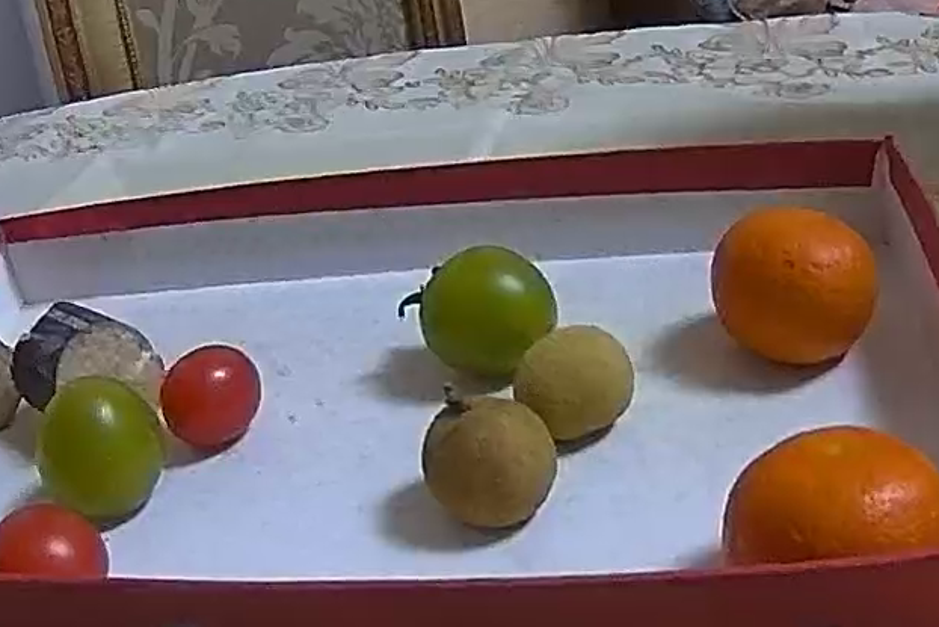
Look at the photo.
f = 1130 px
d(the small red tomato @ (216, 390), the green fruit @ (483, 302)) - 73 mm
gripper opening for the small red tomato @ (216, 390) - 28 mm
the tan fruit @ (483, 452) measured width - 29 mm
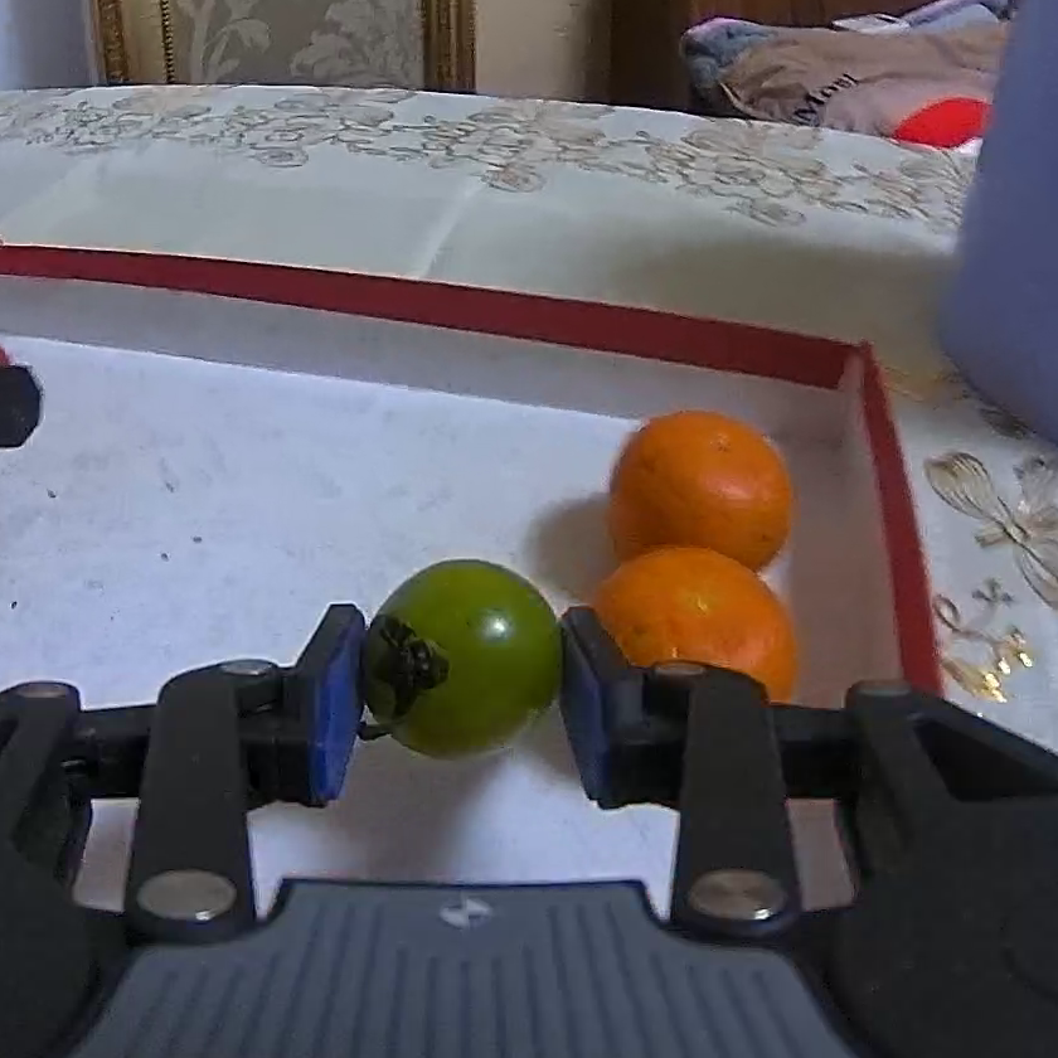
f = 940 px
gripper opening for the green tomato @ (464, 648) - 30 mm
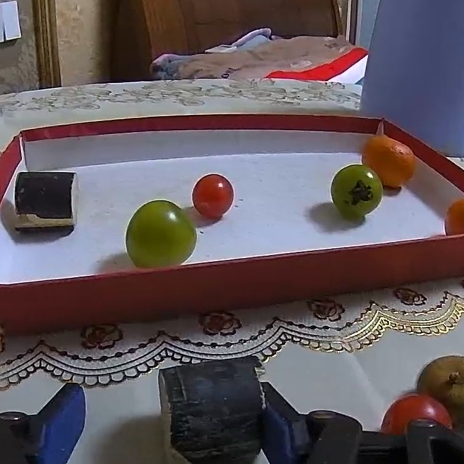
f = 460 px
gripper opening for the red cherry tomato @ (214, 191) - 27 mm
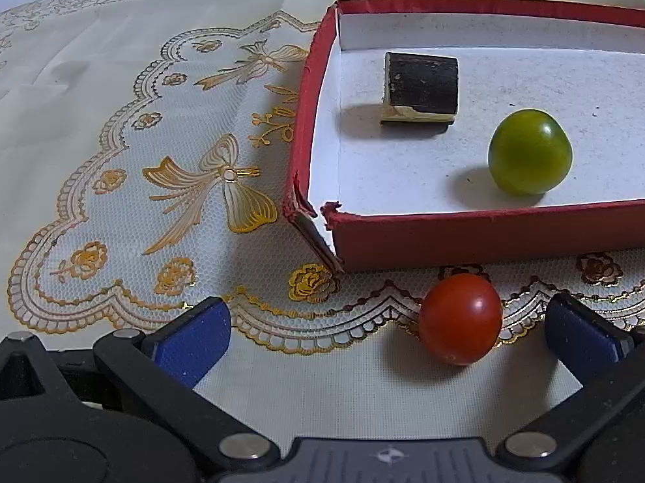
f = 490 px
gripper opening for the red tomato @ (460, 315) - 24 mm
